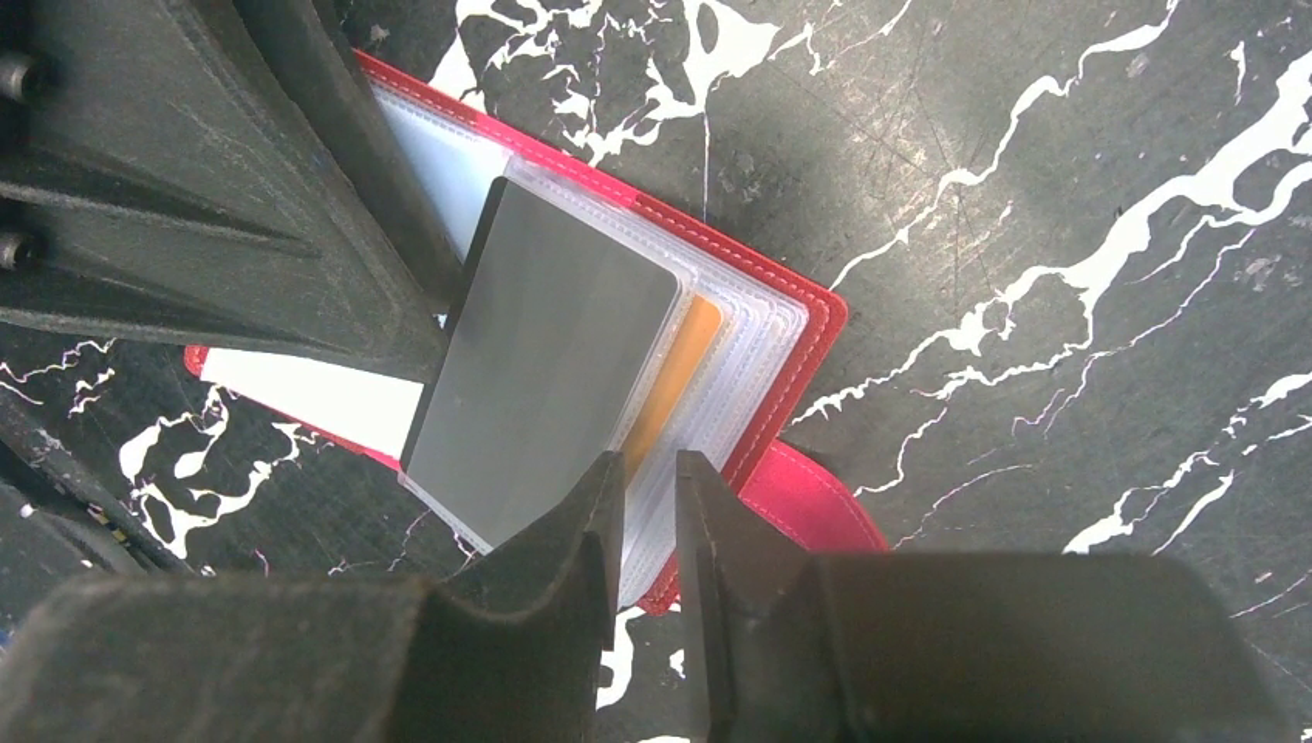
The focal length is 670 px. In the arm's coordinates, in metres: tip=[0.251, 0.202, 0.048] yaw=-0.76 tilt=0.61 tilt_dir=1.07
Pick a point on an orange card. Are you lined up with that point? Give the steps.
Orange card: at (673, 387)
Going straight down, the gripper lands at: (648, 464)
Gap right in the image ~ 0.006 m
Gap up in the image ~ 0.018 m
Image right, in the arm's axes = (cos(yaw), sin(yaw)) = (cos(-0.76), sin(-0.76)) = (0.725, -0.689)
Image up, in the arm's axes = (-sin(yaw), cos(yaw)) = (0.689, 0.725)
Move = gap right * image right + gap up * image up = 0.006 * (0.725, -0.689) + 0.018 * (0.689, 0.725) = (0.017, 0.009) m
Target = tip + move = (0.251, 0.202) + (0.017, 0.009) = (0.268, 0.211) m
Distance to move = sqrt(0.017**2 + 0.009**2) = 0.019 m
Lined up (within 0.02 m)? 0.019 < 0.02, so yes
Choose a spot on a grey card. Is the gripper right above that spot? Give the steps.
Grey card: at (542, 356)
Going straight down, the gripper lands at: (648, 464)
Gap right in the image ~ -0.023 m
Gap up in the image ~ 0.024 m
Image right, in the arm's axes = (cos(yaw), sin(yaw)) = (cos(-0.76), sin(-0.76)) = (0.725, -0.689)
Image up, in the arm's axes = (-sin(yaw), cos(yaw)) = (0.689, 0.725)
Move = gap right * image right + gap up * image up = -0.023 * (0.725, -0.689) + 0.024 * (0.689, 0.725) = (0.000, 0.033) m
Target = tip + move = (0.251, 0.202) + (0.000, 0.033) = (0.251, 0.235) m
Distance to move = sqrt(0.000**2 + 0.033**2) = 0.033 m
Lined up (within 0.02 m)? 0.033 >= 0.02, so no
